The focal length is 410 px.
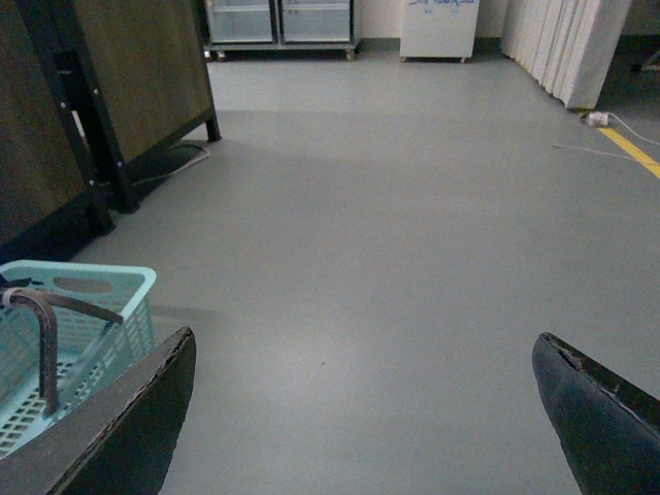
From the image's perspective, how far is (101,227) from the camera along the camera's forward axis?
3.681 ft

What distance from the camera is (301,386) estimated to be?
0.719m

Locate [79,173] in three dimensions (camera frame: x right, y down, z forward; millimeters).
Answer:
(-636, -200, 1033)

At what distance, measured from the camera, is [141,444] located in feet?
0.248

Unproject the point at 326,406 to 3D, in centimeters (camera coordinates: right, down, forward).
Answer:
(-0.7, 25.7, 68.3)

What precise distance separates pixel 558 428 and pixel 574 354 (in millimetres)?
17

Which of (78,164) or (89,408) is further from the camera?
(78,164)

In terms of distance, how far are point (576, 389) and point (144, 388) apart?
0.086 m

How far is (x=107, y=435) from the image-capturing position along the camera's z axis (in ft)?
0.217

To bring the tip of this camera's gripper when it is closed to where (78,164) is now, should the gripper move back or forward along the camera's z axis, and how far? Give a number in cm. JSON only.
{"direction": "forward", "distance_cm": 92.7}

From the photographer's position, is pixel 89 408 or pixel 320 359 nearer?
pixel 89 408

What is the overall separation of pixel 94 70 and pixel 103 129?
5.66 inches

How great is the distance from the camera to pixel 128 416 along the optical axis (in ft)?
0.232

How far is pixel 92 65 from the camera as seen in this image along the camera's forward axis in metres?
1.023

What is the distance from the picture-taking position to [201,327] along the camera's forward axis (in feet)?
2.722

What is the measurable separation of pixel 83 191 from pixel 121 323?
61.5 centimetres

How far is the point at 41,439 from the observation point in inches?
2.53

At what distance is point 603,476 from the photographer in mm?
78

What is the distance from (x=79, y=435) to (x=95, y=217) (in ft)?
3.955

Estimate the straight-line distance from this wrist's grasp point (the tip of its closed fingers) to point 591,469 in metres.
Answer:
0.053

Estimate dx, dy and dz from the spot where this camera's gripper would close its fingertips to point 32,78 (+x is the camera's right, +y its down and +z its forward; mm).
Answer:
(-662, -404, 793)

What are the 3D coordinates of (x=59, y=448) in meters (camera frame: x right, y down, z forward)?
(-0.042, 0.030, 0.062)

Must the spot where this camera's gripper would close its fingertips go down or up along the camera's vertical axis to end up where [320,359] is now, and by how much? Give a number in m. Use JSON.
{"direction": "down", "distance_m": 0.176}

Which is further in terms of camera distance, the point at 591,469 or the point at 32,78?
the point at 32,78
